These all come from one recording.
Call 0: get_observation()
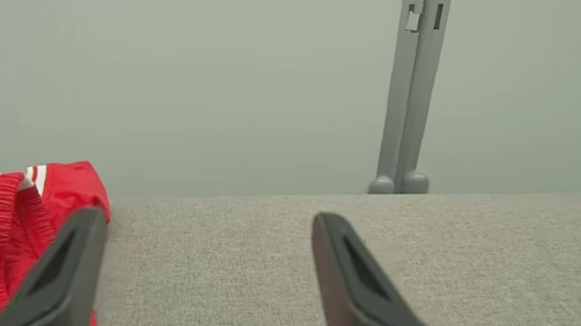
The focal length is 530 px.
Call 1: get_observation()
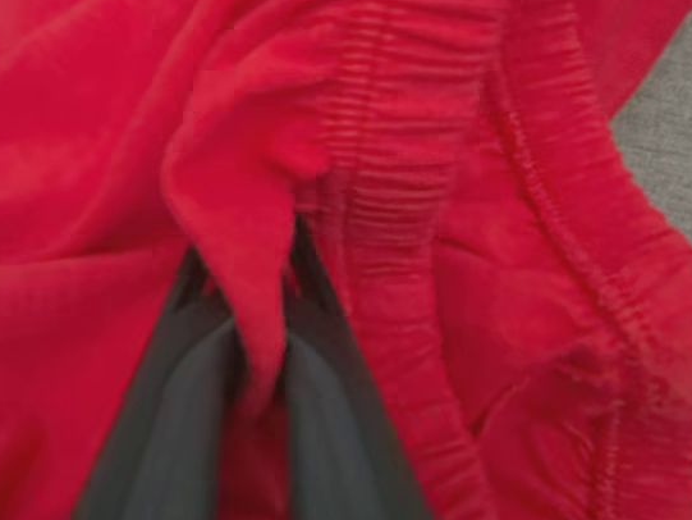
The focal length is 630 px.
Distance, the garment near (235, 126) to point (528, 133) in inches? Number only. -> 2.1
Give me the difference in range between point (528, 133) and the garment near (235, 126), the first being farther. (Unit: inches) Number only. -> 0.8
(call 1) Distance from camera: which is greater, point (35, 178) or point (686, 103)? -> point (686, 103)
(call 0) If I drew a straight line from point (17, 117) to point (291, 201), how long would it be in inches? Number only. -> 15.5
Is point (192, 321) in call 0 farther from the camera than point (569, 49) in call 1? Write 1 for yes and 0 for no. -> 1
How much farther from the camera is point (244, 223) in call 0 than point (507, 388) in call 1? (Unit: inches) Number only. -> 12.0
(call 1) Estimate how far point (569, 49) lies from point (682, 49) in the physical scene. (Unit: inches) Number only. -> 2.3
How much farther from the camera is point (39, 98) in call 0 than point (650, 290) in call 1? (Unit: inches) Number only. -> 20.2
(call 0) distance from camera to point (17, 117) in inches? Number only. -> 24.6
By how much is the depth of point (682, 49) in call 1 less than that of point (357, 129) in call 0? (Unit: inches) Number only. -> 25.4
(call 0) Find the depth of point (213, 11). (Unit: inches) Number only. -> 25.9
